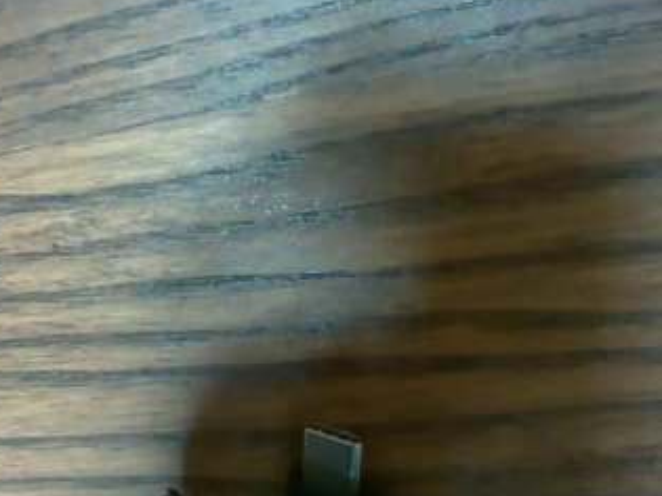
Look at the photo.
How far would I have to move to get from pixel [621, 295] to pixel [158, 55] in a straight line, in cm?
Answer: Estimated: 6.7 centimetres.
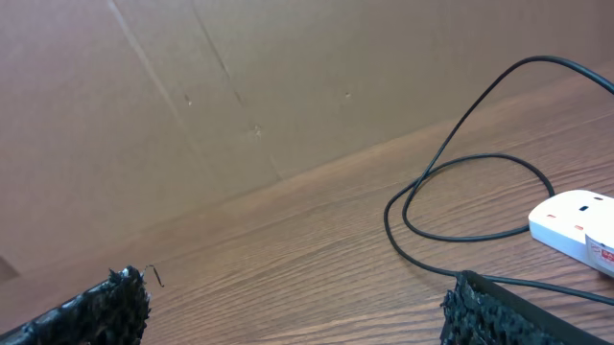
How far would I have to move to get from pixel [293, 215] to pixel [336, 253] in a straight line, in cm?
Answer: Estimated: 14.5 centimetres.
